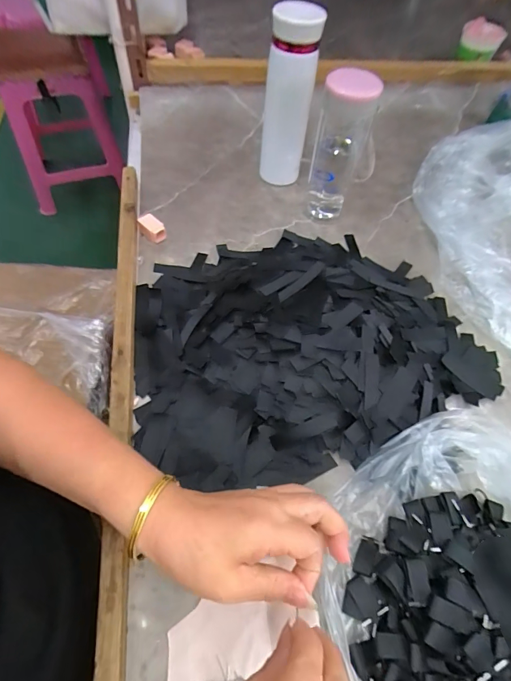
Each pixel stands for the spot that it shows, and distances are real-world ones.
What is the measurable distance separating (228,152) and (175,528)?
2.057 feet

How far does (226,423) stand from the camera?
38.7cm

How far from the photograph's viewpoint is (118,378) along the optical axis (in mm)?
399

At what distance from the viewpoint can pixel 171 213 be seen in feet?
1.886

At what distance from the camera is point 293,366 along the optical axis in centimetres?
37.5

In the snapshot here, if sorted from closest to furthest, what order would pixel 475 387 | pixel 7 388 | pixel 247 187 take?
pixel 7 388 < pixel 475 387 < pixel 247 187

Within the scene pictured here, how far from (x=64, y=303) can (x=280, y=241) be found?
1.417 feet

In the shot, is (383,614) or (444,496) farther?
(444,496)

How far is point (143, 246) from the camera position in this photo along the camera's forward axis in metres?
0.540

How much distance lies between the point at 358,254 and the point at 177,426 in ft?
1.161

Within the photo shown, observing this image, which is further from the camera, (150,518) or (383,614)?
(383,614)

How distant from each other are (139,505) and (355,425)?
0.219 metres

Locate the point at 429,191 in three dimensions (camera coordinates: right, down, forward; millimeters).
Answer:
(272, -232, 593)

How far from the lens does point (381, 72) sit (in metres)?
0.754

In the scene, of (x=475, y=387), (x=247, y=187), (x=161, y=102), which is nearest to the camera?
(x=475, y=387)

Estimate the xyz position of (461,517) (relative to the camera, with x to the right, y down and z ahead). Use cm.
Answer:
(18.8, 16.2, 34.7)

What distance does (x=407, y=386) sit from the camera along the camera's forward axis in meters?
0.389

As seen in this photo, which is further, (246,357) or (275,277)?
(275,277)

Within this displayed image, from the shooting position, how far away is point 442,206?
1.879ft

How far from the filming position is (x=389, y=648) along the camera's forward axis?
0.981ft

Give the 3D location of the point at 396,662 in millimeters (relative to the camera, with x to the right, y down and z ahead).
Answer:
(110, 251, 297)

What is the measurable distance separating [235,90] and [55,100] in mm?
986

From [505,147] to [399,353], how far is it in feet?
1.628
